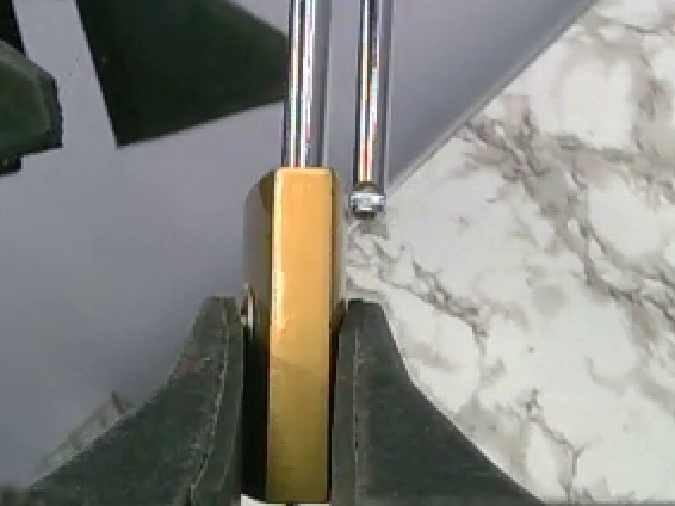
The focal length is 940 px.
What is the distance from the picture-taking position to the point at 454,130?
799 mm

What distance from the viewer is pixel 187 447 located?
90 millimetres

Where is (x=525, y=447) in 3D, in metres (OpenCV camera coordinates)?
(0.115, 0.118, 0.580)

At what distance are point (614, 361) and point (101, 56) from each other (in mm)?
404

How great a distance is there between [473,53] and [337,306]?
733mm

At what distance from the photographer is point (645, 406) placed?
21.74 inches

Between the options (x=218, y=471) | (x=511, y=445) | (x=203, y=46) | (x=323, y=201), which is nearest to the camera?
(x=218, y=471)

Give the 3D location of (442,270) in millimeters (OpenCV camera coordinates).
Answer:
(79, 13, 706)

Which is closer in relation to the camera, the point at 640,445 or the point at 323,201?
the point at 323,201

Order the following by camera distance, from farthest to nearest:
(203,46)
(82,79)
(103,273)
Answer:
(103,273) > (82,79) > (203,46)

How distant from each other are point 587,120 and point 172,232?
13.53 inches

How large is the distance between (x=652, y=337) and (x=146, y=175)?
1.297 feet

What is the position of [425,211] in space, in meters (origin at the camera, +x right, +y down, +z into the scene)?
(0.071, -0.034, 0.757)

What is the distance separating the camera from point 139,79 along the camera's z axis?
0.281 m

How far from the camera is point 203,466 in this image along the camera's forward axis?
0.086 m

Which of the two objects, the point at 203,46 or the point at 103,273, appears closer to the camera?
the point at 203,46

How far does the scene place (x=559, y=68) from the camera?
2.534 ft

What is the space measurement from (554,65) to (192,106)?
56.3cm

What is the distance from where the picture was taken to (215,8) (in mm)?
260

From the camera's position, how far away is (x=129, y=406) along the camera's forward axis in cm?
82.3

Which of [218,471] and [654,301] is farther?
[654,301]

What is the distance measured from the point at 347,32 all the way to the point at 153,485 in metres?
0.693

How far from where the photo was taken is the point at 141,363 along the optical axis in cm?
81.7
